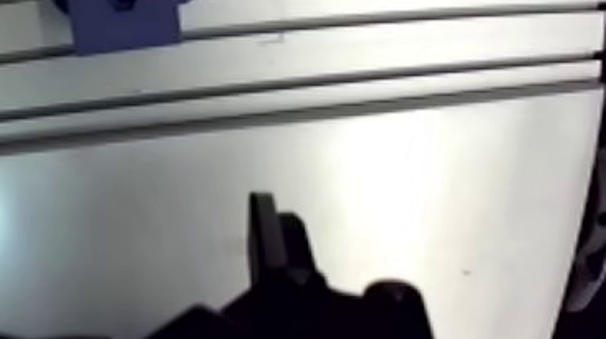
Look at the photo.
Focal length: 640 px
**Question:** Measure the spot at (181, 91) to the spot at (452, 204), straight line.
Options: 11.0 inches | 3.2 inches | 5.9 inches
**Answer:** 11.0 inches

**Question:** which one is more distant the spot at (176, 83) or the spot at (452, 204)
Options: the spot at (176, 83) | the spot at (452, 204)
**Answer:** the spot at (452, 204)

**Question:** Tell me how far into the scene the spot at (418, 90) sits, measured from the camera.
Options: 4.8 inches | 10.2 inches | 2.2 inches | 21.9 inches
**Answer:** 21.9 inches

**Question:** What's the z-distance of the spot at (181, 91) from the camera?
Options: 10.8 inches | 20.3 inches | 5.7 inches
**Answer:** 20.3 inches

